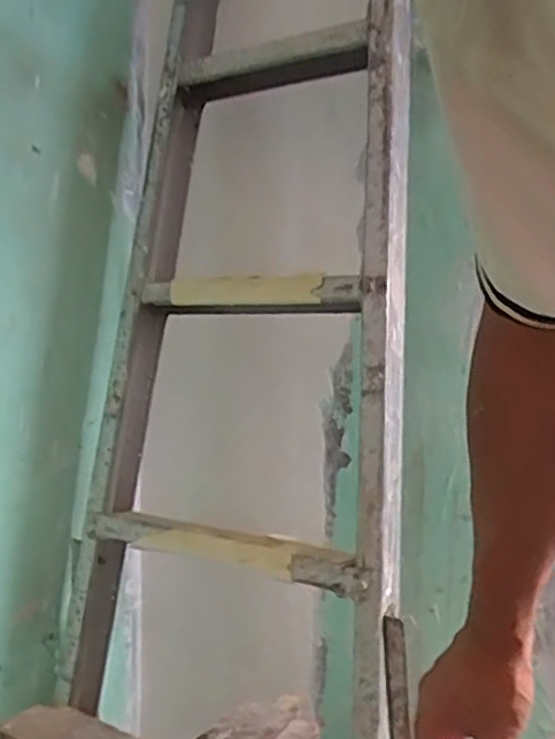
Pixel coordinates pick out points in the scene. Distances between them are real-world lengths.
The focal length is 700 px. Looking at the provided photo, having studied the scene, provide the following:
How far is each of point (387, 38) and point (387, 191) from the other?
209 millimetres

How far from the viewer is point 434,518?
1050 mm

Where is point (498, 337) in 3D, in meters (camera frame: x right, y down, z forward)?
(0.134, -0.020, 0.434)

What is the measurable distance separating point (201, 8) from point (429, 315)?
23.87 inches

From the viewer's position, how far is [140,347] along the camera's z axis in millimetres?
1048

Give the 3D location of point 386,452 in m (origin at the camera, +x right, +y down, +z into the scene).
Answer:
(0.128, 0.098, 0.841)

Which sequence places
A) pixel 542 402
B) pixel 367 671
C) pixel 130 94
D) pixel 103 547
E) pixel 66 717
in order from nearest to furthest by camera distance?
pixel 542 402, pixel 367 671, pixel 66 717, pixel 103 547, pixel 130 94

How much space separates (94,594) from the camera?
1038mm

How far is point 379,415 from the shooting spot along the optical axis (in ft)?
2.749

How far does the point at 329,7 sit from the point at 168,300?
0.520 m

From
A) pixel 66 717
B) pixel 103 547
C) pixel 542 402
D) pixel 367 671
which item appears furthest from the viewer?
pixel 103 547

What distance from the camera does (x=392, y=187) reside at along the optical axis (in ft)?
2.914

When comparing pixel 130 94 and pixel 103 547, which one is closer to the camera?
pixel 103 547

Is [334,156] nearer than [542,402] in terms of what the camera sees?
No

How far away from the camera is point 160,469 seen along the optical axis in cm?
111.4

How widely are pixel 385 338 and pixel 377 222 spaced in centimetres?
14.7

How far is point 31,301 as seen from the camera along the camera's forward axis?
1.078 meters

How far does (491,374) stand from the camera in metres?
0.443

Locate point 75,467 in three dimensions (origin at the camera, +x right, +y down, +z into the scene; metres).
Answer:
(-0.334, 0.160, 1.135)

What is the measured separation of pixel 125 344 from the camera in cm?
103.4

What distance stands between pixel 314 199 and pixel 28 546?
72.1 cm

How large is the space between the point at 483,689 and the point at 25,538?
2.598 ft

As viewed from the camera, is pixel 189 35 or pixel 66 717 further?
pixel 189 35
